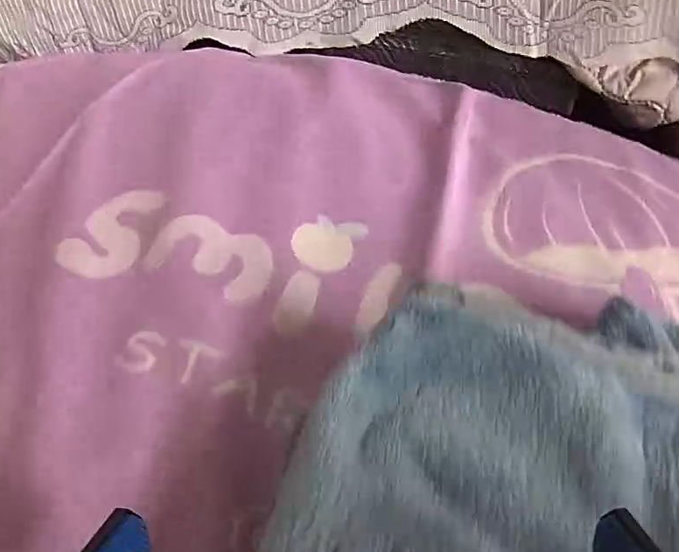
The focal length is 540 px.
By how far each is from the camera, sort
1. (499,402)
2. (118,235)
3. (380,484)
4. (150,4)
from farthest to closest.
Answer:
(150,4)
(118,235)
(499,402)
(380,484)

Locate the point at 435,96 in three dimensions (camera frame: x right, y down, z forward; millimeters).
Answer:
(71, -140, 396)

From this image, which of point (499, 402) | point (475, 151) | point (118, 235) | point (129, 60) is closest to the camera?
point (499, 402)

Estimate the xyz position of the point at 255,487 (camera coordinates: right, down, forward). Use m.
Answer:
(-0.030, 0.072, 0.173)

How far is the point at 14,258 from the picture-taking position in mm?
251

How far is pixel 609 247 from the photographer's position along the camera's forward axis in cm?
27.3

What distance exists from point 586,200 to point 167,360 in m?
0.250

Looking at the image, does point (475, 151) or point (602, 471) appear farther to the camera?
point (475, 151)

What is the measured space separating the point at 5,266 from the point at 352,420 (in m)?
0.211

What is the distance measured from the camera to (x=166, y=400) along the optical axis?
190mm

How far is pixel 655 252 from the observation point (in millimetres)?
268

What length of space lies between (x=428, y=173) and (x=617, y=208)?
0.383 feet

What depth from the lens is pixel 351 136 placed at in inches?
13.34

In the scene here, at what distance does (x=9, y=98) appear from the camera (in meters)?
0.430

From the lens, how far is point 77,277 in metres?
0.238

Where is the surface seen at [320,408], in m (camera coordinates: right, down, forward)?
(-0.006, 0.039, 0.154)

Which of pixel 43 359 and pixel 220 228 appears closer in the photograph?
pixel 43 359

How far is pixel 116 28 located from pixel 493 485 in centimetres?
59.8

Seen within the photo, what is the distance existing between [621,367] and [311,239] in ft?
0.527

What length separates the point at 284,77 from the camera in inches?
15.86

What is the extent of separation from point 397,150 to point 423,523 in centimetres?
25.0

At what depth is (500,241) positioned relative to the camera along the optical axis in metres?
0.278

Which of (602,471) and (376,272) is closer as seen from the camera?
(602,471)
